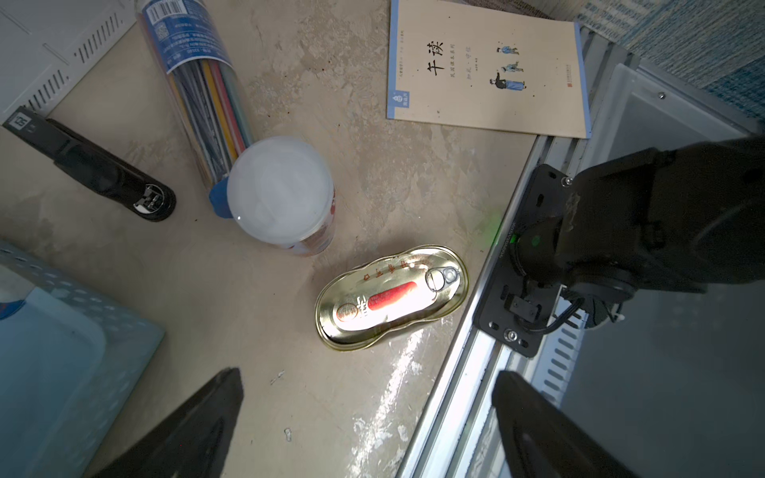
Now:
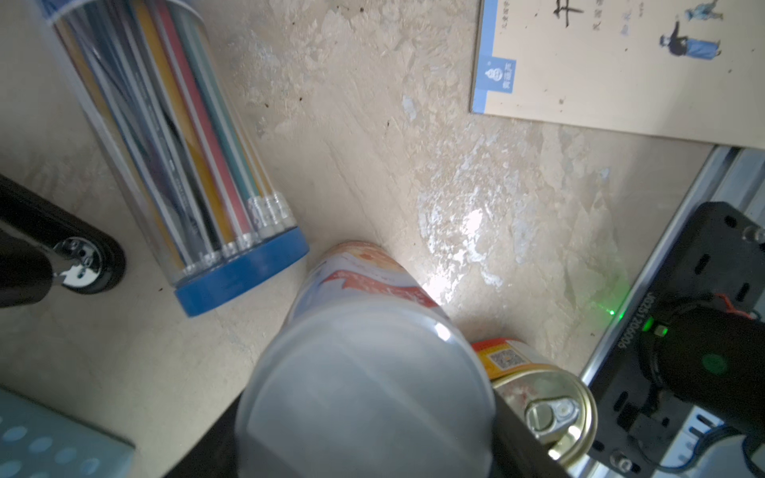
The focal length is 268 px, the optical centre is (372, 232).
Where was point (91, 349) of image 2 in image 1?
[147, 258]
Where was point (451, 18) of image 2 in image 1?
[372, 73]
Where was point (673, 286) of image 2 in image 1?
[526, 215]
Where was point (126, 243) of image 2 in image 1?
[178, 191]
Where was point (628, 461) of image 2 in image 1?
[514, 334]
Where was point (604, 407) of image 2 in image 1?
[493, 296]
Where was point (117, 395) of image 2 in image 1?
[159, 290]
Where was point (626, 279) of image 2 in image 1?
[498, 214]
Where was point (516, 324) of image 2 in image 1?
[429, 244]
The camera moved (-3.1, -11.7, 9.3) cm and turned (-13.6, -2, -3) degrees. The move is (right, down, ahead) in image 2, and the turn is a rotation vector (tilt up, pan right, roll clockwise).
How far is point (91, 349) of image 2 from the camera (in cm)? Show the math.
Same point in image 1: (147, 258)
Lens distortion: small
With the camera's turn undone = (147, 258) rotated by (13.6, 2, 3) degrees = (161, 183)
Shift in y = 183 − 349 = -166 px
Pixels from centre = 183 − 232 = -49 px
Depth = (focal length × move down − pixels from centre × move ahead) / shift = (268 × (-11.7) − (-49) × 9.3) / (-166) = (-3135.6 − (-455.7)) / (-166) = -2679.9 / (-166) = 16.1 cm
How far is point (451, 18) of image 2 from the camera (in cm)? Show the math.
Same point in image 1: (372, 73)
Lens distortion: small, but non-square pixels can throw off triangulation
Depth ≈ 17.4 cm
